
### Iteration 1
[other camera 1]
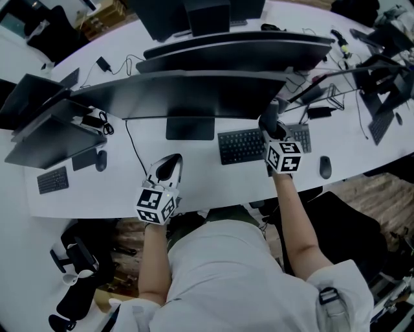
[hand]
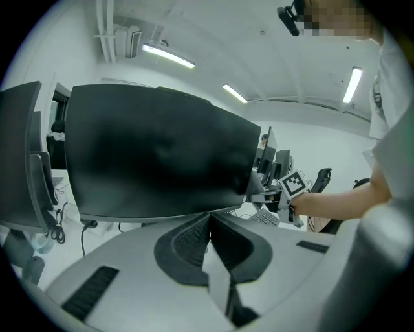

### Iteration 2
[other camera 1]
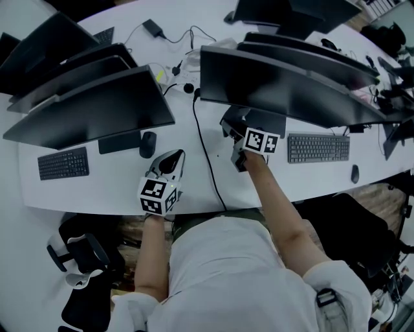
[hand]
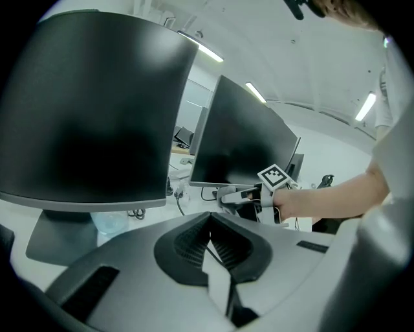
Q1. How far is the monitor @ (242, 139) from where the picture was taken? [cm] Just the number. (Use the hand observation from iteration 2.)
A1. 30

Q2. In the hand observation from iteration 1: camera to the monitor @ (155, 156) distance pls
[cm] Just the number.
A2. 19

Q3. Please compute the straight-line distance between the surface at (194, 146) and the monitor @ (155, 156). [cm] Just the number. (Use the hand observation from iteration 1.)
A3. 9

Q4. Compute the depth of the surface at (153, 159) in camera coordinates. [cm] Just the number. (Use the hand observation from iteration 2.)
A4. 14

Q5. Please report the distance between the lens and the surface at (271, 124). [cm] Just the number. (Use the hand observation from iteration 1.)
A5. 337

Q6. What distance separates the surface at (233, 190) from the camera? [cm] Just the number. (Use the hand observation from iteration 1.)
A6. 32

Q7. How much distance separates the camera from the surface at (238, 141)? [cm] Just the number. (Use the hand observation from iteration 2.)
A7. 29

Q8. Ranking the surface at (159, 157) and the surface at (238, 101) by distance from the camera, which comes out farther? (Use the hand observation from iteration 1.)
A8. surface at (238, 101)

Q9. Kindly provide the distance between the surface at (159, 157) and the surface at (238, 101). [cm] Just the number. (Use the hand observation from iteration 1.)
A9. 476

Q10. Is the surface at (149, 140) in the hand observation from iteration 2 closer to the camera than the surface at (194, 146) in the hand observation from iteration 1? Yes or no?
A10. yes

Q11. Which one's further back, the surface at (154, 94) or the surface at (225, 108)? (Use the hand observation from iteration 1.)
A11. surface at (225, 108)

